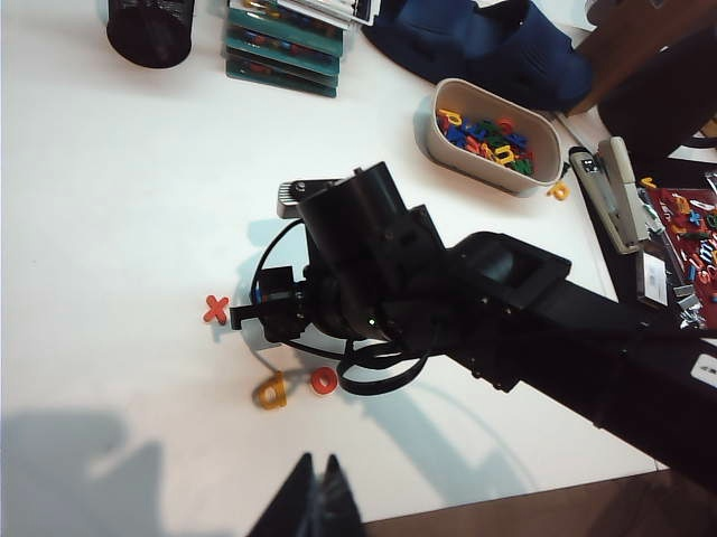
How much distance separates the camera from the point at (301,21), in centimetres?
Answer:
Approx. 58 cm
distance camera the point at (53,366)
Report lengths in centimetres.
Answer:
Approx. 40 cm
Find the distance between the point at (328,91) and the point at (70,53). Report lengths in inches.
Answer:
Approx. 11 in
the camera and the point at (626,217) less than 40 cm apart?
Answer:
No
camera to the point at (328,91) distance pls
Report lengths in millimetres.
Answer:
Approx. 618 mm
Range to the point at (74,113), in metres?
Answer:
Approx. 0.49 m
